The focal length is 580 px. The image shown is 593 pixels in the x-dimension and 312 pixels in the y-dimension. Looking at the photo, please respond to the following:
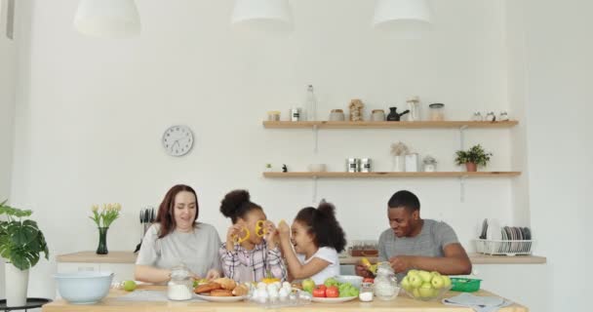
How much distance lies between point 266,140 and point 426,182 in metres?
1.28

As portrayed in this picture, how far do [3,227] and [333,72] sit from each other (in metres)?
2.57

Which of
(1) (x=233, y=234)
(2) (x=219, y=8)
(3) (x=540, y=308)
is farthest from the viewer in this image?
(2) (x=219, y=8)

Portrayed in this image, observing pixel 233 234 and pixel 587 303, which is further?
pixel 587 303

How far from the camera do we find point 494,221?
13.9 feet

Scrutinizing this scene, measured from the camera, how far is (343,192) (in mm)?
4457

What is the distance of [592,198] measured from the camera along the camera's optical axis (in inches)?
166

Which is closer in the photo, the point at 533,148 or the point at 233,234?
the point at 233,234

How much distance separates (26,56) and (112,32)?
8.19 ft

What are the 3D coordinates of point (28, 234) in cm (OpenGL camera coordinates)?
(-164, -48, -352)

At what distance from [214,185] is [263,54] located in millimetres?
1110

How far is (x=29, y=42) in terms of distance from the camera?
15.0 ft

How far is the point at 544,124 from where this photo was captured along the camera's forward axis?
4.25 m

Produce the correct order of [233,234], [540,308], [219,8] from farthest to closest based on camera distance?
[219,8] → [540,308] → [233,234]

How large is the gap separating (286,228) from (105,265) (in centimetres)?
199

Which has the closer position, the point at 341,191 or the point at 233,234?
the point at 233,234

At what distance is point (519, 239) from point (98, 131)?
10.7 feet

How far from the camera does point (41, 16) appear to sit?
4609 mm

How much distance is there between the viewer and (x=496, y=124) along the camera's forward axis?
14.2 feet

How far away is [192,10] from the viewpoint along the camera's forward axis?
4.61 m

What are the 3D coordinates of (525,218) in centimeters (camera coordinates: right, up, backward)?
(168, -46, -423)

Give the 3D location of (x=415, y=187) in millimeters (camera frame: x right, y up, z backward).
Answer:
(926, -246, -4461)

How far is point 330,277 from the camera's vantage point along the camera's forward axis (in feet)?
8.16
